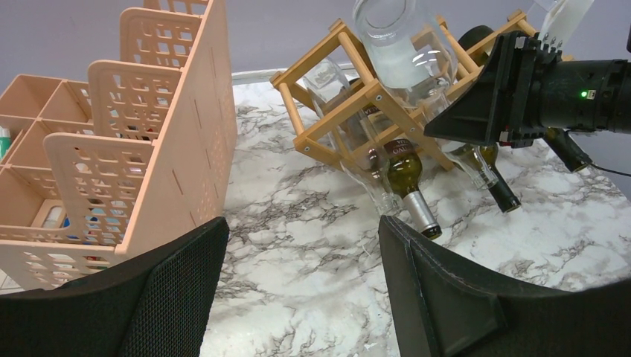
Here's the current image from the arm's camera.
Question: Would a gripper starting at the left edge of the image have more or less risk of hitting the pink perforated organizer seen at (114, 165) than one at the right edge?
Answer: More

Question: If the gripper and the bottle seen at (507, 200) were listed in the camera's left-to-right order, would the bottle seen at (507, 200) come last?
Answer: Yes

